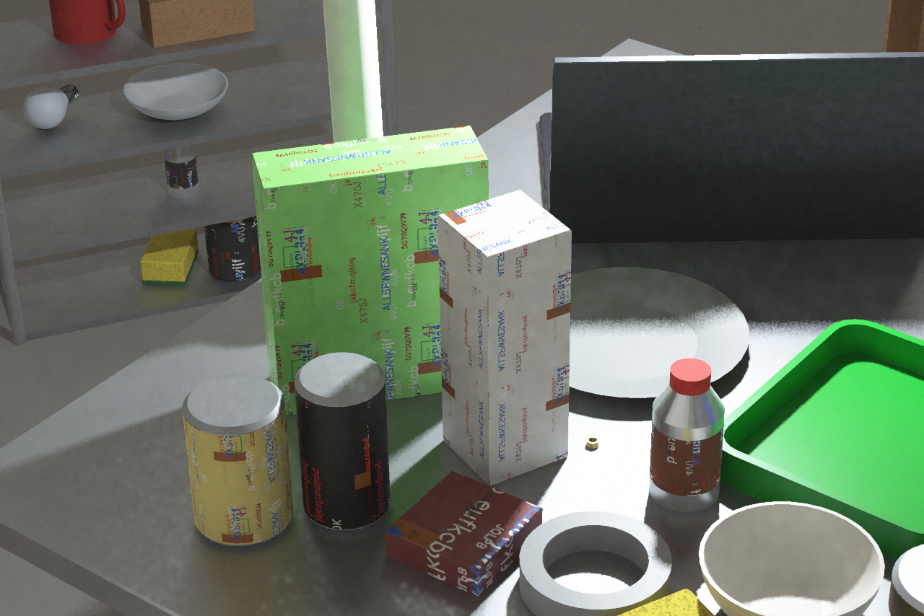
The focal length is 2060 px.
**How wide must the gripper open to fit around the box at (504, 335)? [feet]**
roughly 0.3 feet

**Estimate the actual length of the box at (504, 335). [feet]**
roughly 0.7 feet

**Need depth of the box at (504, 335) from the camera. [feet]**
roughly 5.0 feet

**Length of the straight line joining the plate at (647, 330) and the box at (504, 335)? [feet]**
roughly 0.9 feet

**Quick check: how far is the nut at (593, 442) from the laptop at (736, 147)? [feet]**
roughly 1.1 feet

